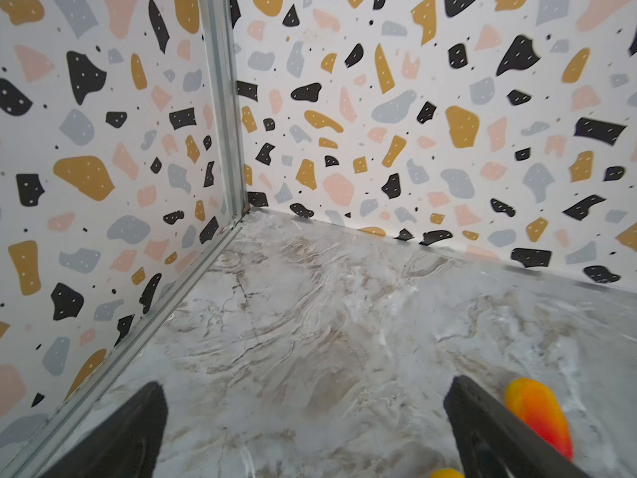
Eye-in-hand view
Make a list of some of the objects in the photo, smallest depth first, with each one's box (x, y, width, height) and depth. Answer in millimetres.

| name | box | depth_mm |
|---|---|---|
| yellow object | [505, 377, 68, 83] | 261 |
| yellow object | [131, 53, 16, 37] | 342 |
| yellow object | [562, 48, 28, 35] | 348 |
| yellow object | [375, 44, 20, 50] | 412 |
| yellow object | [446, 106, 34, 42] | 413 |
| yellow object | [382, 135, 25, 32] | 453 |
| yellow object | [304, 110, 40, 23] | 469 |
| yellow object | [242, 106, 15, 27] | 507 |
| yellow object | [296, 159, 21, 31] | 532 |

